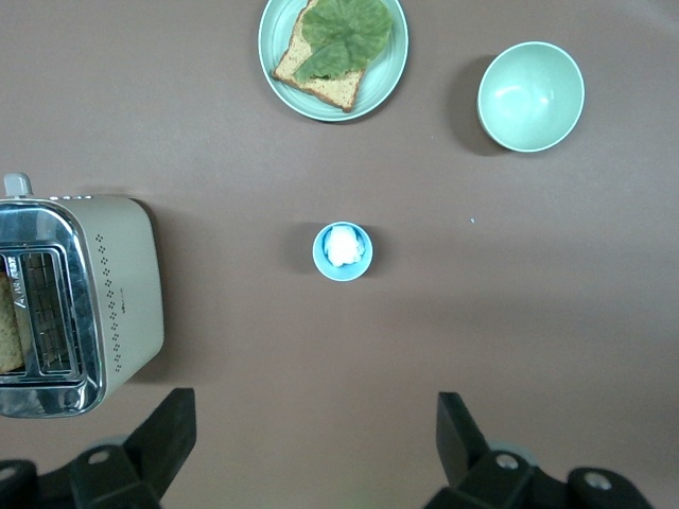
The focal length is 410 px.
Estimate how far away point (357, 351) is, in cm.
63.6
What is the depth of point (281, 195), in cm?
59.9
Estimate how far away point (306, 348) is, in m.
0.637
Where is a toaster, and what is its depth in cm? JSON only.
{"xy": [81, 306], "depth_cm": 44.8}
